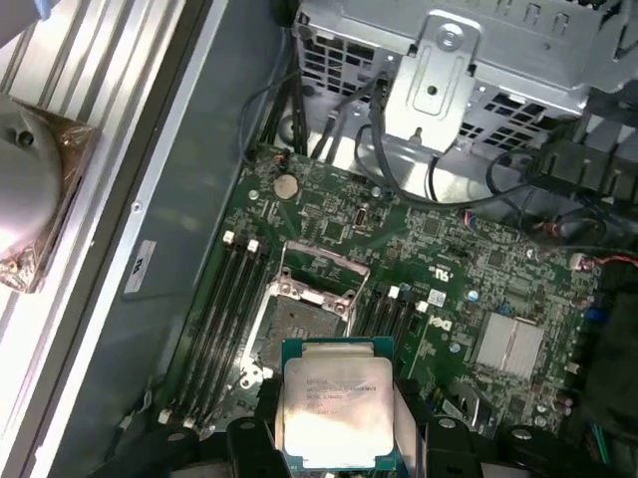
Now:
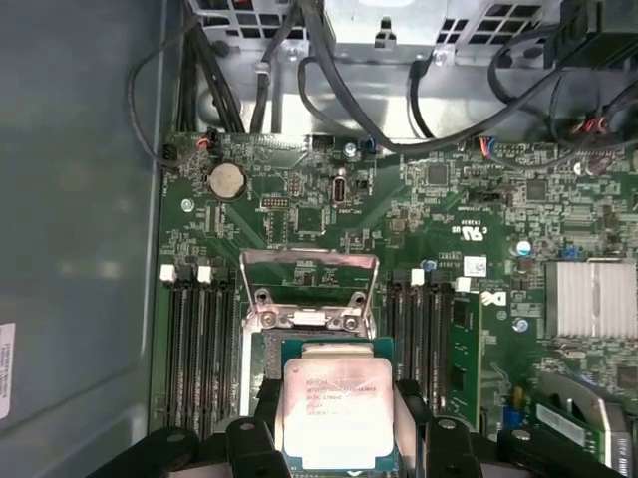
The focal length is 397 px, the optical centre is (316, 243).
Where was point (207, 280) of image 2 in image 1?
[253, 250]
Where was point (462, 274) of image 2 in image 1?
[425, 300]
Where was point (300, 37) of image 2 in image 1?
[366, 101]
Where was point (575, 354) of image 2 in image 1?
[485, 378]
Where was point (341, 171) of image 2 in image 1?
[365, 205]
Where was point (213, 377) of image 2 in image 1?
[235, 316]
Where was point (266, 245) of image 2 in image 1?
[298, 239]
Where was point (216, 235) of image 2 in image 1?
[267, 221]
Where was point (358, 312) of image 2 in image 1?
[346, 303]
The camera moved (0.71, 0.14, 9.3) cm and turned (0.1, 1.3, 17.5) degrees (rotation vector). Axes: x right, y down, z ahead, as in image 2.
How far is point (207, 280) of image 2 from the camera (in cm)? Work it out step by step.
In image 1: (253, 250)
Lens distortion: small
Corrected for the turn = (253, 250) rotated by (-0.1, -1.3, -17.5) degrees = (249, 271)
Parallax in x = 249 - 207 = 42 px
Pixels from centre = 249 - 316 = -67 px
Depth = (focal length · move right - pixels from centre · move ahead) / parallax = (397 · 0.71 - (-67) · 9.3) / 42 = (281.87 - (-623.1)) / 42 = 904.97 / 42 = 21.5 cm
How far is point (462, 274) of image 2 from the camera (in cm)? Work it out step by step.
In image 1: (425, 300)
Lens distortion: small
Corrected for the turn = (425, 300) rotated by (-0.1, -1.3, -17.5) degrees = (428, 266)
Parallax in x = 428 - 462 = -34 px
Pixels from centre = 428 - 316 = 112 px
Depth = (focal length · move right - pixels from centre · move ahead) / parallax = (397 · 0.71 - 112 · 9.3) / (-34) = (281.87 - 1041.6) / (-34) = -759.73 / (-34) = 22.3 cm
